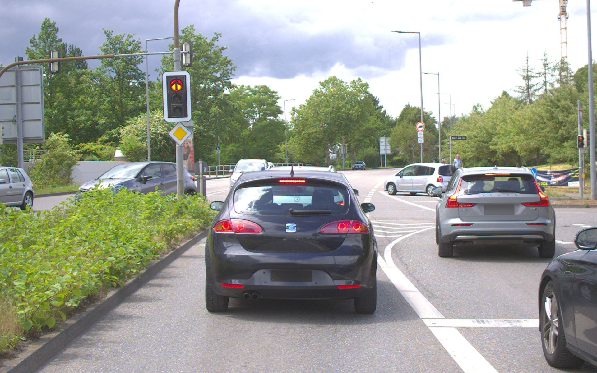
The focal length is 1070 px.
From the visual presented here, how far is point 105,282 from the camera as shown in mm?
9841

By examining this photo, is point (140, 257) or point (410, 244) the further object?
point (410, 244)

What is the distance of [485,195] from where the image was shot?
1651cm

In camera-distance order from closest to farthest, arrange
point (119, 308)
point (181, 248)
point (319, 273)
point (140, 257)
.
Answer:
point (319, 273) → point (119, 308) → point (140, 257) → point (181, 248)

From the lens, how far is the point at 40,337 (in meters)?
8.28

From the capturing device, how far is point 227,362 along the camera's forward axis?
26.9 feet

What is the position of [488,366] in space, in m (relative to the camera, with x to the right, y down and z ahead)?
(1.46, 1.39, 8.15)

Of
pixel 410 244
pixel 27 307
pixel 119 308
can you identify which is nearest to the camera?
pixel 27 307

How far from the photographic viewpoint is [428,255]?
1830 cm

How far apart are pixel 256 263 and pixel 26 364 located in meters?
3.10

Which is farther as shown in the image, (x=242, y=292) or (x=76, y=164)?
(x=76, y=164)

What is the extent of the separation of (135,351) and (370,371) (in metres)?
2.01

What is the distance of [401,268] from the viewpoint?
15.8 meters

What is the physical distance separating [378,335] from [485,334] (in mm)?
961

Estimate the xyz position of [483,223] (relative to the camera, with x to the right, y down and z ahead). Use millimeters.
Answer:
(2871, 617, 16331)

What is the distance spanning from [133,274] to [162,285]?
1580 mm

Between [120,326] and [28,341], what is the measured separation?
2073mm

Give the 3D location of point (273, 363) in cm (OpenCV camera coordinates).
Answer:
(-18, 140, 834)

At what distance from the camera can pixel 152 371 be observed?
7.88m

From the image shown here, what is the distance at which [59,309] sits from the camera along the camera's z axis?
28.9ft

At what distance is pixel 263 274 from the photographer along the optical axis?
10.1 m

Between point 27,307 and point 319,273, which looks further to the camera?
point 319,273

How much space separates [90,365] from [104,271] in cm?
209
